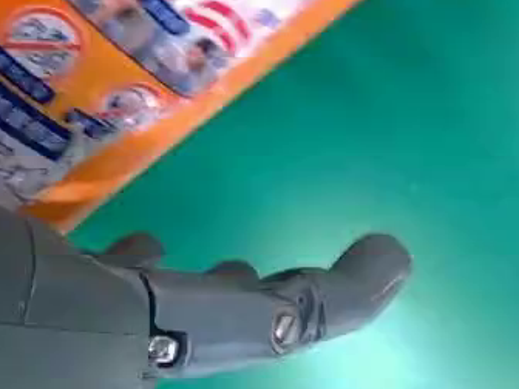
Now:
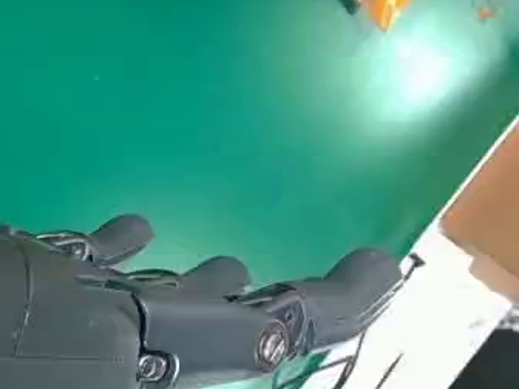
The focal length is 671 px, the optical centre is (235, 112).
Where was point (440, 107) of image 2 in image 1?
out of view
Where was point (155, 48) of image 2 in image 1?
[497, 168]
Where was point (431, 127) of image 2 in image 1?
out of view
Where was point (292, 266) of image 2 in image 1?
out of view
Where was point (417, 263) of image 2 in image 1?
out of view
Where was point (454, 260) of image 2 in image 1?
out of view
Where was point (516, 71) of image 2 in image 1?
out of view
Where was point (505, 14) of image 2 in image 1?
out of view
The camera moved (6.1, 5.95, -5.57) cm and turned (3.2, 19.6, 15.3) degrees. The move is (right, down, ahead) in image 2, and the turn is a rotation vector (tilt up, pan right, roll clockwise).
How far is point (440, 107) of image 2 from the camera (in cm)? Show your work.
In image 1: out of view, so can't triangulate
Estimated depth ~ 62.2 cm
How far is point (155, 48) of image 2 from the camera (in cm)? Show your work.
In image 1: (497, 168)
Lens distortion: small
Corrected for the turn = (497, 168) rotated by (-3.2, -19.6, -15.3) degrees = (268, 163)
Parallax in y = 163 - 48 = 115 px
Pixels from centre = 163 - 112 = 51 px
Depth = (focal length * move down - pixels from centre * move ahead) / parallax = (671 * 5.95 - 51 * (-5.57)) / 115 = (3992.45 - (-284.07)) / 115 = 4276.52 / 115 = 37.2 cm
